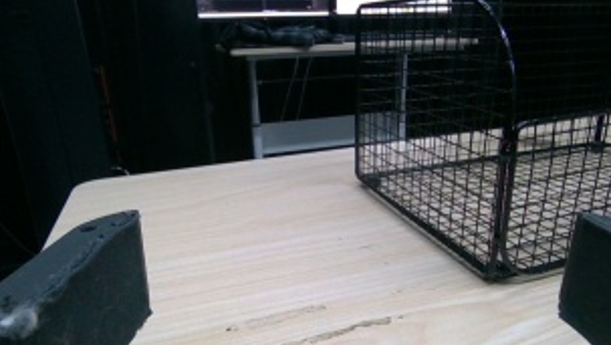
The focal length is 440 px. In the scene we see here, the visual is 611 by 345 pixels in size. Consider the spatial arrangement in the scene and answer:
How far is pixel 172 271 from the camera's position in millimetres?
297

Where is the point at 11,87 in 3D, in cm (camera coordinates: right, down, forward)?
(-90.9, -26.0, 137.9)

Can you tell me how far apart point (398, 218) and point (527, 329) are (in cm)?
15.3

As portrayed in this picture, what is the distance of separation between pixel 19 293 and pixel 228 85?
2229 mm

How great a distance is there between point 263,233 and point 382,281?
0.11m

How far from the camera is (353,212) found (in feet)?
1.24

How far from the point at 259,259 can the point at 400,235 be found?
10.9 centimetres

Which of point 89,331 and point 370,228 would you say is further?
point 370,228

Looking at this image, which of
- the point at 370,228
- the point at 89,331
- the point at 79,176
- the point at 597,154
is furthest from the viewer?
the point at 79,176

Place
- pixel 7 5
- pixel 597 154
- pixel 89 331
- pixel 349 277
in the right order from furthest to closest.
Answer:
1. pixel 7 5
2. pixel 597 154
3. pixel 349 277
4. pixel 89 331

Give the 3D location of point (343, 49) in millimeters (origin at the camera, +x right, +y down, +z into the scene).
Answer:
(162, -514, 1868)

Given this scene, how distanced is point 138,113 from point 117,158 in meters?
0.21

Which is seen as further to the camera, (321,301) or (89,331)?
(321,301)

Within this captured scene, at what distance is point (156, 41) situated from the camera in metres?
1.81

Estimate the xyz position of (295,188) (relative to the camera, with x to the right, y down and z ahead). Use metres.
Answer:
(-0.010, 0.017, 0.443)

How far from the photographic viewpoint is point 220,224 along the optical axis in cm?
36.6

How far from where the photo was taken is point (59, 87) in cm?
141.6

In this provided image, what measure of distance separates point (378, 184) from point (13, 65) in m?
1.38

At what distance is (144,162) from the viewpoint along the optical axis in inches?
76.13

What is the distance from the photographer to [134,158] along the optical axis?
1930 mm

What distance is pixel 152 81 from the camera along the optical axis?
72.72 inches

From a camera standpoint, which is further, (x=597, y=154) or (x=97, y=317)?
(x=597, y=154)

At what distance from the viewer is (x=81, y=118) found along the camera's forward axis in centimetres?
146.0
